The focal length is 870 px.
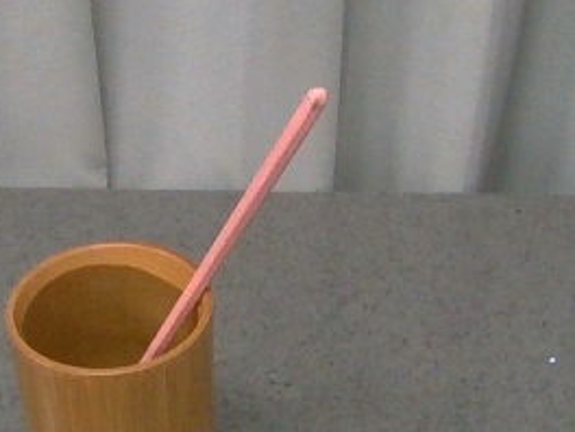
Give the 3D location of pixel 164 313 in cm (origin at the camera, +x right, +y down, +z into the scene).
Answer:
(-5.2, 4.1, 36.6)

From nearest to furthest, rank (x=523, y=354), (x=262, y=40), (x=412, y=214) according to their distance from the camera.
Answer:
(x=523, y=354), (x=262, y=40), (x=412, y=214)

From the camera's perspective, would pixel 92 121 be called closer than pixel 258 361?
No

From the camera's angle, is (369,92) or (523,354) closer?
(523,354)

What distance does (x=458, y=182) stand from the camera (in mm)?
669

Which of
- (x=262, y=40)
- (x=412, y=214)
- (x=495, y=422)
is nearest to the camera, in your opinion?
(x=495, y=422)

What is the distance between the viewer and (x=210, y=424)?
0.369 m

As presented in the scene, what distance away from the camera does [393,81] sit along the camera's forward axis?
25.12 inches

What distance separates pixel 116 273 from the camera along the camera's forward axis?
1.207ft

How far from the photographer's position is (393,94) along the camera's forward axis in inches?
25.39

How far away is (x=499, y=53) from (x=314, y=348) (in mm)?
259

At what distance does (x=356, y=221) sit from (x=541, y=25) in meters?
0.199

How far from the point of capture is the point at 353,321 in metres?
0.535

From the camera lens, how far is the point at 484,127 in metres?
0.650

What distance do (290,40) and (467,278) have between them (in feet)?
0.646

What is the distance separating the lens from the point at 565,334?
1.767ft

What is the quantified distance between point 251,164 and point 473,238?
0.166 meters

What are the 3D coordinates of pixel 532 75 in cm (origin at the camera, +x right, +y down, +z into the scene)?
(18.4, -10.7, 66.8)

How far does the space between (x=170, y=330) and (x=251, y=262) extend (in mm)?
248

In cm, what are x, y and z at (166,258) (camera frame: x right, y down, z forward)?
(-5.1, 1.7, 36.3)

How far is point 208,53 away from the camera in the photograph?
0.595 meters

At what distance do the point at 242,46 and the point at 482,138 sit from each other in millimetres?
194
